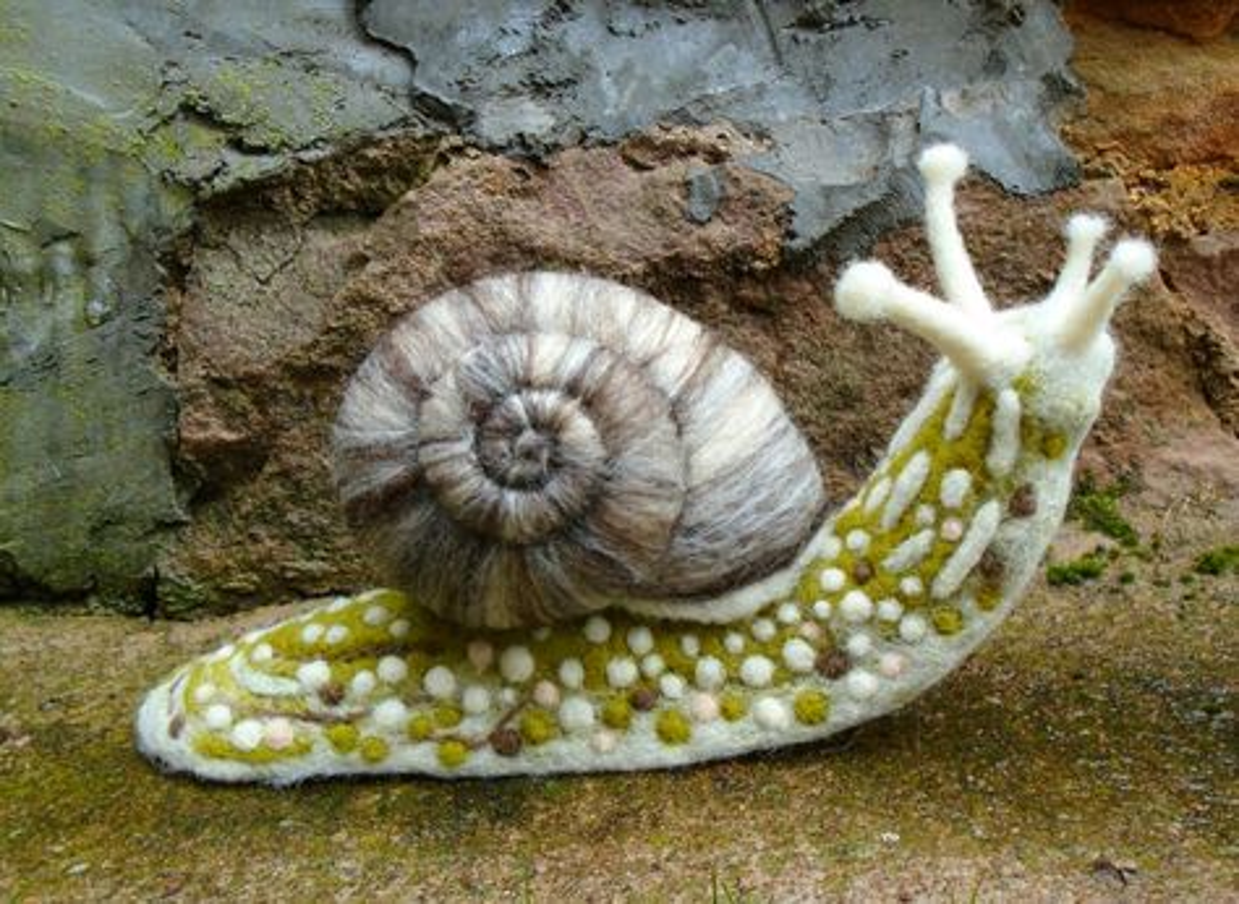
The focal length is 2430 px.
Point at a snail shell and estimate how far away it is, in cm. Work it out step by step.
Location: (565, 455)
Opposite edges: (335, 435), (822, 487)
Size in the image = √((822 − 335)² + (487 − 435)²) = 490 px
Actual size ≈ 10.3 cm
Depth = focal length × actual size / size in the image = 2430 × 10.3 / 490 = 51.1 cm
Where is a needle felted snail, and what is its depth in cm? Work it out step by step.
Location: (654, 531)
Opposite edges: (145, 704), (1109, 374)
Size in the image = √((1109 − 145)² + (704 − 374)²) = 1019 px
Actual size ≈ 22.0 cm
Depth = focal length × actual size / size in the image = 2430 × 22.0 / 1019 = 52.5 cm
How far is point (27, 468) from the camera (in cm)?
63.4
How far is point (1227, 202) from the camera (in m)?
0.673
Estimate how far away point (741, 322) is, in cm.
63.8
